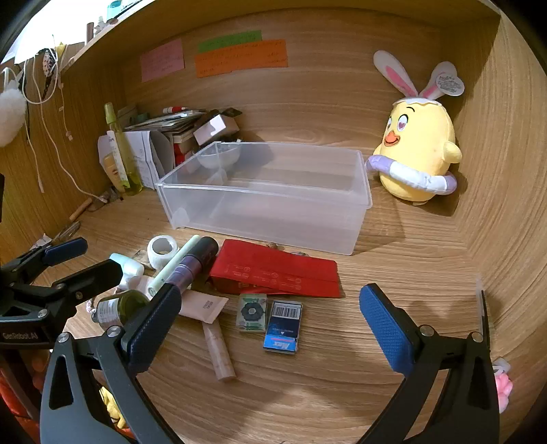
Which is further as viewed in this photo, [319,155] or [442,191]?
[319,155]

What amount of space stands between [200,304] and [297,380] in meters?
0.10

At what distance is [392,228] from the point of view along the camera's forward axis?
25.9 centimetres

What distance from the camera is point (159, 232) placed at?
0.29 meters

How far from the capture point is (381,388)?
11.3cm

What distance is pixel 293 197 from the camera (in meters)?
0.20

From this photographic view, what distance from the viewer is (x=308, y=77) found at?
1.077ft

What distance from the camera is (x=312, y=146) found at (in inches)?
12.16

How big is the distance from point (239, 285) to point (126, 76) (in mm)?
637

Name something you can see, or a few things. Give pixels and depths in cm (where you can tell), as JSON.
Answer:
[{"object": "clear plastic bin", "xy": [263, 188]}, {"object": "blue box", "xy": [283, 328], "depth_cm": 16.3}, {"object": "small green box", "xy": [252, 313], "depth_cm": 17.3}, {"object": "red packet", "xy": [277, 273], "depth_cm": 20.0}]

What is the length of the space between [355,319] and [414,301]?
0.237ft

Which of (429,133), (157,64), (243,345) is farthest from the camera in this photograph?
(157,64)

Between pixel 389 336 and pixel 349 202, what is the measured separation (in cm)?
13.4

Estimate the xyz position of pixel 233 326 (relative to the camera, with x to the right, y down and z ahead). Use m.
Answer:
(-0.033, 0.091, 0.175)

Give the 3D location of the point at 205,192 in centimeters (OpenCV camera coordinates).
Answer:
(-7.2, -3.9, 22.9)

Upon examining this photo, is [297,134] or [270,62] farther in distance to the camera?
[297,134]

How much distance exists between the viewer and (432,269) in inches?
7.68

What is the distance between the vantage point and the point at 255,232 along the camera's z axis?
252 millimetres
